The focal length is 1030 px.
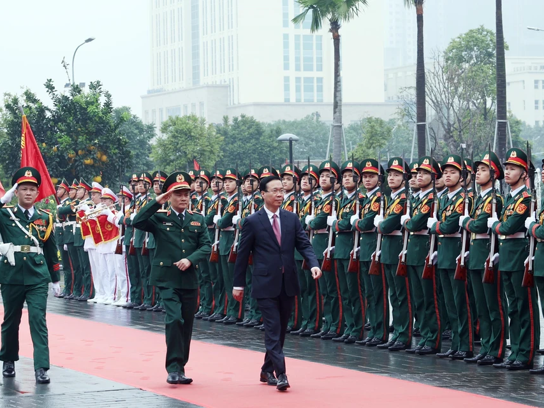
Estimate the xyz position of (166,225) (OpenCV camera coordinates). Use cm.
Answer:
(-99, 20, 963)

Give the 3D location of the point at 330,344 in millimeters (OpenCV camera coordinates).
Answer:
(711, 1704, 12475)

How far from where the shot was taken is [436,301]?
1156cm

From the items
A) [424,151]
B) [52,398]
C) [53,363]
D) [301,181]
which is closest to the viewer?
[52,398]

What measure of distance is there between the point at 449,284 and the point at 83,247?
9.46 metres

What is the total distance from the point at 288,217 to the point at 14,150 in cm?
1748

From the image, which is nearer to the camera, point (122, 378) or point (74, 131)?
point (122, 378)

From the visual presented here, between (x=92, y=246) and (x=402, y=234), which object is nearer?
(x=402, y=234)

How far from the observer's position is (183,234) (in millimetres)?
9635

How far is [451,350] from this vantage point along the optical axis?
1126 cm

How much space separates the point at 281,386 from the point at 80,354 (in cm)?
343

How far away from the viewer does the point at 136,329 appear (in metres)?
14.1

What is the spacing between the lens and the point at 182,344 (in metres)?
9.45

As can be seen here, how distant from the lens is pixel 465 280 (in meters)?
11.0

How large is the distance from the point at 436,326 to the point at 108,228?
8.08 m

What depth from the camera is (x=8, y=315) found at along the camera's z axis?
9.91 meters

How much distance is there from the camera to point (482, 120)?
50.7 m

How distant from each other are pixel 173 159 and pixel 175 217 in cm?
5229

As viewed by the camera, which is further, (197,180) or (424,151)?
(424,151)

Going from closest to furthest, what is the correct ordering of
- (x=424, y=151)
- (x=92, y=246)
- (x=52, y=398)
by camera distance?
1. (x=52, y=398)
2. (x=92, y=246)
3. (x=424, y=151)

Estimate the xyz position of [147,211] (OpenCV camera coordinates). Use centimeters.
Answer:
(-115, 7, 948)

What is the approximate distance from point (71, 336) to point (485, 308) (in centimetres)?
552

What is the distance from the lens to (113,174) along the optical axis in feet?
83.8
